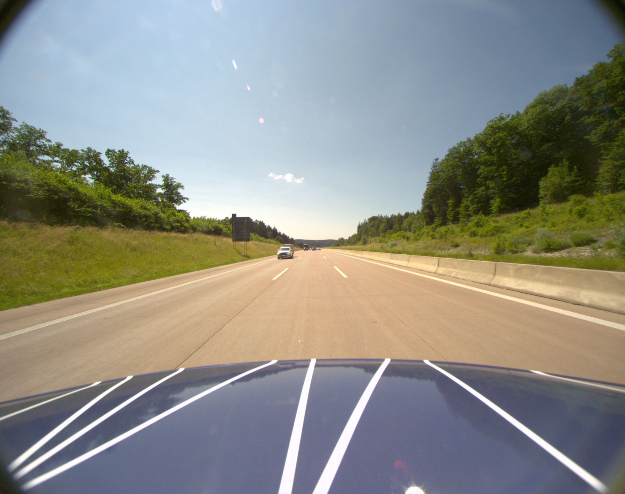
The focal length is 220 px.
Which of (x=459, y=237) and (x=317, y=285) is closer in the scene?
(x=317, y=285)

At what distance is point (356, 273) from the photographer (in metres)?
13.1

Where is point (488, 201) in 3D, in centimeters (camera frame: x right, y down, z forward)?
(5083, -1387, 6390)

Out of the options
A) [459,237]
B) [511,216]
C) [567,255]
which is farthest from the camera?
[459,237]

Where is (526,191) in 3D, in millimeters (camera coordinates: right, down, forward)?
(53616, -14540, 55443)

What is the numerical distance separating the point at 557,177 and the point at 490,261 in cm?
5964

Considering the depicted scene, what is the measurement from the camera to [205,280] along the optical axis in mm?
11809

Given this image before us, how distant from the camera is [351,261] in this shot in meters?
22.3

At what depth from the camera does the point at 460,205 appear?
7827cm

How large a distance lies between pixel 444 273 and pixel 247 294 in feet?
29.7

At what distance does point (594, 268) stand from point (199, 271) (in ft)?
63.0

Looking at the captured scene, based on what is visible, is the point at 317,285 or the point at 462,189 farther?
the point at 462,189

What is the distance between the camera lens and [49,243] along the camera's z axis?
42.5ft

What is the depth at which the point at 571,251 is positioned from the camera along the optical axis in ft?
85.4

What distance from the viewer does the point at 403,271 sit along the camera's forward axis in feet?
42.9

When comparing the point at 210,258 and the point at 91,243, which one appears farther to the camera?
the point at 210,258

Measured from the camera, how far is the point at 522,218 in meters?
41.0

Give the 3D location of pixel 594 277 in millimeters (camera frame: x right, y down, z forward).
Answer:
(6423, 636, 5025)

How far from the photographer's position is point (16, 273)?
963 cm

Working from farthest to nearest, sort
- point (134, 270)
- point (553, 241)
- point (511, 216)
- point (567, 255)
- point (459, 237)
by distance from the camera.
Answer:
point (459, 237)
point (511, 216)
point (553, 241)
point (567, 255)
point (134, 270)

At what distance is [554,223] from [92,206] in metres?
59.3

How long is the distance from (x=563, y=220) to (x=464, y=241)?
16.3 metres

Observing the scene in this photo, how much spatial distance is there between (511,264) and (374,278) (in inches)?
199
